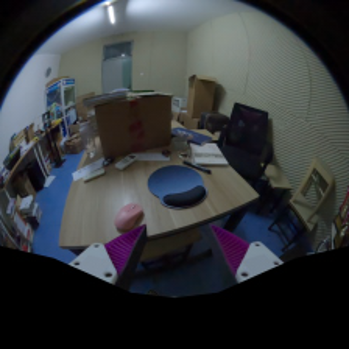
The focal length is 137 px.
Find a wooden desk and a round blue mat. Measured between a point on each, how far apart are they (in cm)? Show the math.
Wooden desk: at (94, 211), depth ≈ 42.0 cm
Round blue mat: at (176, 187), depth ≈ 52.9 cm
Offset across the image ≈ 31.2 cm
Depth offset = 52.9 - 42.0 = 10.9 cm
Straight-line distance = √(offset across the image² + depth offset²) = √(31.2² + 10.9²) = 33.0 cm
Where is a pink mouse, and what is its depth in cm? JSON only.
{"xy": [130, 218], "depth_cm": 37.9}
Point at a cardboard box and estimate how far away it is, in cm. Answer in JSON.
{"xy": [133, 122], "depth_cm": 65.0}
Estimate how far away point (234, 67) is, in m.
1.48
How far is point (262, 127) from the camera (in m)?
1.25
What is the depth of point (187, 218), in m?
0.42
